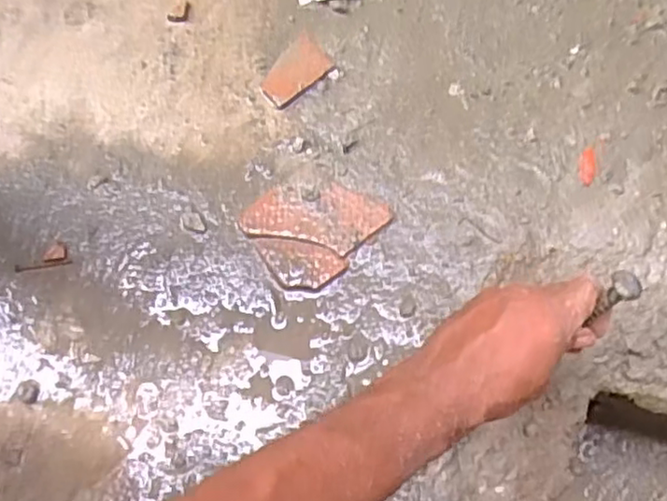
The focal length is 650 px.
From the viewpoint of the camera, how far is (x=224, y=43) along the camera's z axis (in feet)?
2.145

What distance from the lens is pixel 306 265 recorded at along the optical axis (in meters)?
0.566

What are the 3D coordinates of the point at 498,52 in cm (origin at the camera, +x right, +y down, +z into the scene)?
(16.1, -19.3, 63.6)

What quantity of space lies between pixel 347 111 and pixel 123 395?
0.324 metres

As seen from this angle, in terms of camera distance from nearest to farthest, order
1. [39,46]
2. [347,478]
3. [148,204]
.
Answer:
[347,478], [148,204], [39,46]

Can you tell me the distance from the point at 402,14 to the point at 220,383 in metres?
0.403

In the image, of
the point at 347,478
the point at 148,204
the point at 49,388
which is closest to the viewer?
the point at 347,478

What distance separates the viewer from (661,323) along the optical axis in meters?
0.556

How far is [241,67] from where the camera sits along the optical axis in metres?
0.644

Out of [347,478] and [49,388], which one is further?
[49,388]

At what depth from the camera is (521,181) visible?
58.9 cm

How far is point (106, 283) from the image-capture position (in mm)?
566

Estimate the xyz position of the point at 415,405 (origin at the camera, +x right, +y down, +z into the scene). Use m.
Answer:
(0.047, 0.089, 0.373)

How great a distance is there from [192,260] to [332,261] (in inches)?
4.81

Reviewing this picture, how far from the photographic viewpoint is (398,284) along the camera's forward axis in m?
0.561

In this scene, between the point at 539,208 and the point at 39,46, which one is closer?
the point at 539,208

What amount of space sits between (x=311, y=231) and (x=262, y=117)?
130 mm

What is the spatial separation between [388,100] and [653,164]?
24.9 centimetres

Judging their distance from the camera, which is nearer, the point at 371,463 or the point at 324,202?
the point at 371,463

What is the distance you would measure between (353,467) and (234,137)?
371 millimetres

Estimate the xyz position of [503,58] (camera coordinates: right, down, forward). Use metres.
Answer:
(0.165, -0.187, 0.634)

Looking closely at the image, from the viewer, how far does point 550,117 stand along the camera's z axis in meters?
0.611

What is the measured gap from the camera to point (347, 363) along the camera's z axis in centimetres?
53.8
